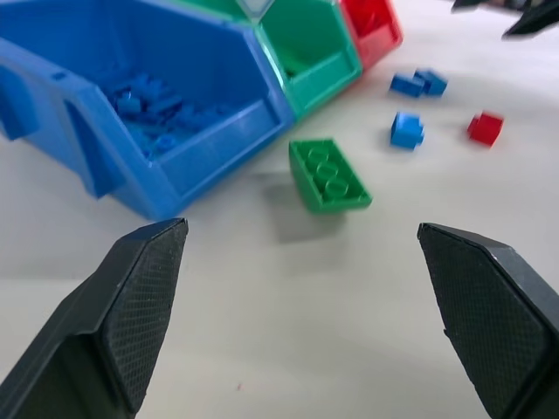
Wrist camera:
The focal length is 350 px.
* **camera proximity the point at 466,277 vs the point at 341,183:** the point at 466,277
* **the point at 505,340 range from camera:** 0.065 m
* **lens-to-point at 119,219 distance:** 0.197 m
* **the point at 304,114 distance to camera:** 0.235 m
* **the point at 361,176 or the point at 475,140 in front:** the point at 361,176
* **the point at 505,340 distance from the point at 304,114:** 0.195 m
* **real distance the point at 341,183 to the point at 361,176:** 0.053 m
